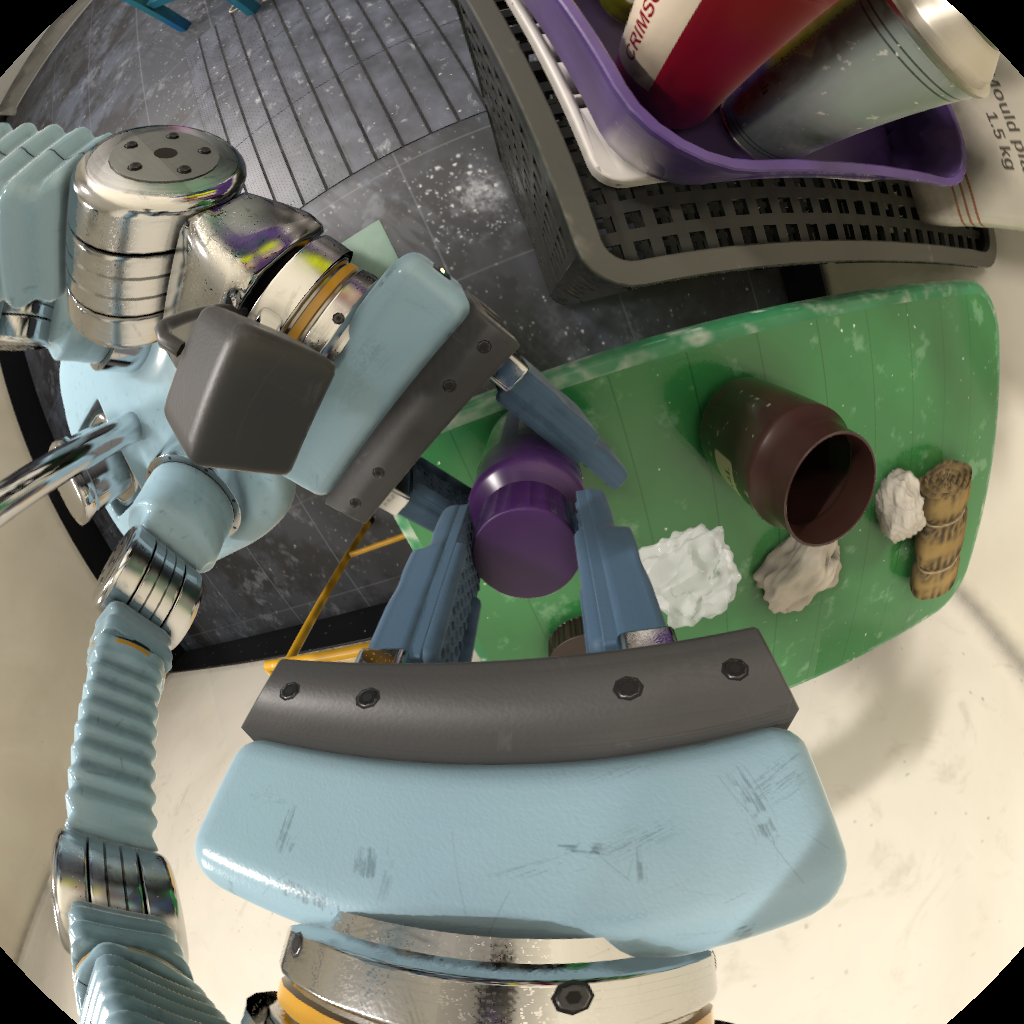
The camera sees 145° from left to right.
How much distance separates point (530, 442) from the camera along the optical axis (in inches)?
6.63

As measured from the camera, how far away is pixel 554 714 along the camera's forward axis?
0.179ft

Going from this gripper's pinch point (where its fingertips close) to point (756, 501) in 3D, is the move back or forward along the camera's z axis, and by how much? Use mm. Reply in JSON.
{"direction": "forward", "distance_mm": 20}

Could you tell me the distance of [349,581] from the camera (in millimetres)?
1087

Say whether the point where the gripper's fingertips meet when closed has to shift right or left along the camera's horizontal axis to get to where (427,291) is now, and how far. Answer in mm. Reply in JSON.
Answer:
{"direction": "left", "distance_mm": 31}

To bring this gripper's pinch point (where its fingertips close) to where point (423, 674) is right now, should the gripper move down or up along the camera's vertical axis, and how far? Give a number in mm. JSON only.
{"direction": "down", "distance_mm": 22}

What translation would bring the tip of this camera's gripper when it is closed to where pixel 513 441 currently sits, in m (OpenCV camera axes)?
(-0.005, -0.037, 0.020)

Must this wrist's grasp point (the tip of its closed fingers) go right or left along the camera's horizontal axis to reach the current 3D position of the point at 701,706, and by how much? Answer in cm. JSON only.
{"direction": "right", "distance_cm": 2.2}

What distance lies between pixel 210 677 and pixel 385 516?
3.303 ft

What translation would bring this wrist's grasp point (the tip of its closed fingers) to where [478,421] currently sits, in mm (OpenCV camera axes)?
(-26, -62, 90)

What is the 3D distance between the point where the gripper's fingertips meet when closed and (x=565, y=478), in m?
0.02

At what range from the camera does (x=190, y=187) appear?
0.220 ft

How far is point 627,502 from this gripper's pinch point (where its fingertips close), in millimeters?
132

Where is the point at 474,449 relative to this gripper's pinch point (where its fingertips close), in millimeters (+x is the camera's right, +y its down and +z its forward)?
(-29, -46, 99)

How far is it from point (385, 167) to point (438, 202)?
0.502ft

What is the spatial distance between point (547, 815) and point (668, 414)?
0.774 ft

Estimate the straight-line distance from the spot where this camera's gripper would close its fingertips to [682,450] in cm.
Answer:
14.5

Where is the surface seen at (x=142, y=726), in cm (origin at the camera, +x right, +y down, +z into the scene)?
(-29.9, 17.4, 19.6)

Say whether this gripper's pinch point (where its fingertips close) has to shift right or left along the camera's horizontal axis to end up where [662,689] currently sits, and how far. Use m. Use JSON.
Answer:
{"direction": "right", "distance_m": 0.017}

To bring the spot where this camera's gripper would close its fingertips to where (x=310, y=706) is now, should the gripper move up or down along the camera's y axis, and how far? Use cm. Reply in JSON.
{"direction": "down", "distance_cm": 2.8}
